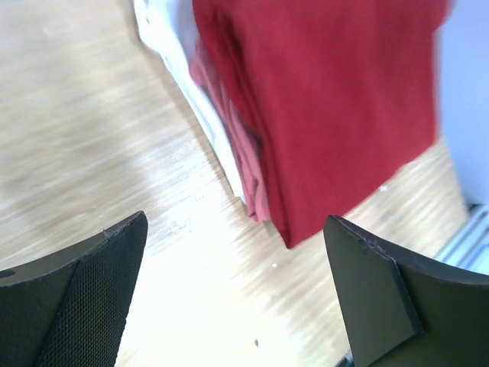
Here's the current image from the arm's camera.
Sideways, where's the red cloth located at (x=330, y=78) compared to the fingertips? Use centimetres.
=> Best guess: 8.2 cm right.
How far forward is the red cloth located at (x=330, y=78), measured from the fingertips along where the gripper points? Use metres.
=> Approximately 0.164 m.
